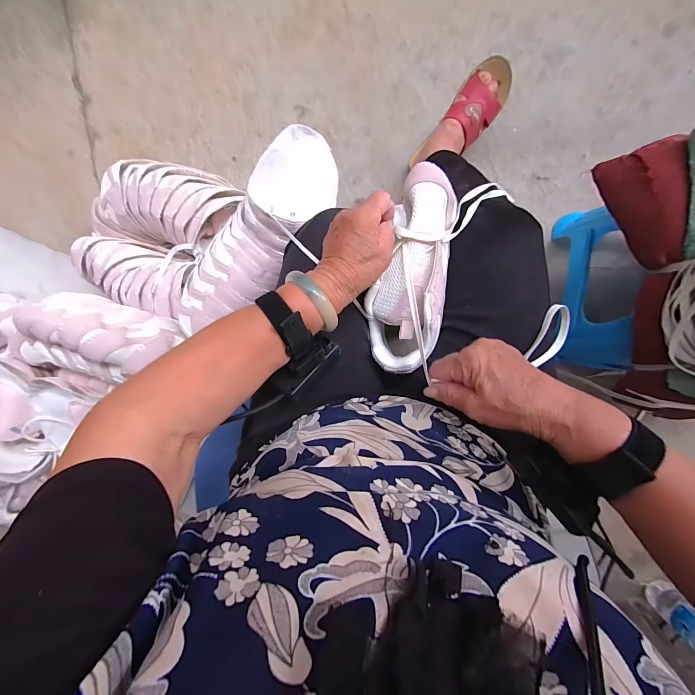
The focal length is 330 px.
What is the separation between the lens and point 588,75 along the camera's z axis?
0.642 meters

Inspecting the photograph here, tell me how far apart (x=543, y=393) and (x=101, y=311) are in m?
0.624

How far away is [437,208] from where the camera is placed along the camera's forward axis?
13.80 inches

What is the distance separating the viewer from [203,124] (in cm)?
73.1

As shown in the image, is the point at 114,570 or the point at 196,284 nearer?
the point at 114,570

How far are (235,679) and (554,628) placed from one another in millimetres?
159

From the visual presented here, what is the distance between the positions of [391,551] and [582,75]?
930 mm

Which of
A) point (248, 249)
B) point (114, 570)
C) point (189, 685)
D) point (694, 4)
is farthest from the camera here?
point (694, 4)

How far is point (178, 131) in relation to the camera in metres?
0.744

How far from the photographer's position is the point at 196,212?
0.609 metres

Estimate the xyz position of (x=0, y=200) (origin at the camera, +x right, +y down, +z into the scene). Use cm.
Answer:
(-87.0, -37.3, 80.0)

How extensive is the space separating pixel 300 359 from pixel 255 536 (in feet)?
0.494

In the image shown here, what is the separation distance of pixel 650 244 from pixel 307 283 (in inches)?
17.54

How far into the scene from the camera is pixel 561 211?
680 millimetres

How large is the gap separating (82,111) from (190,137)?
277 mm

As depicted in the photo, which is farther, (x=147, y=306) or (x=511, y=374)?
(x=147, y=306)

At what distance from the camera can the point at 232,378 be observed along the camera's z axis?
25.8cm

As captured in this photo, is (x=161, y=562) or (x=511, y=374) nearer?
(x=161, y=562)

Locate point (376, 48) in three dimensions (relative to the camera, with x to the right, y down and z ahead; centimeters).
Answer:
(6.3, -65.3, 68.0)

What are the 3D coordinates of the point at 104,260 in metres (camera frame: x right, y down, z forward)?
(-0.491, -0.180, 0.652)

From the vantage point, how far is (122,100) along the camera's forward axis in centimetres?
74.2

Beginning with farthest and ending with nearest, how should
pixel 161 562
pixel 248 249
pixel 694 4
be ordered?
pixel 694 4, pixel 248 249, pixel 161 562

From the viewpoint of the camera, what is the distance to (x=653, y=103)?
630 millimetres
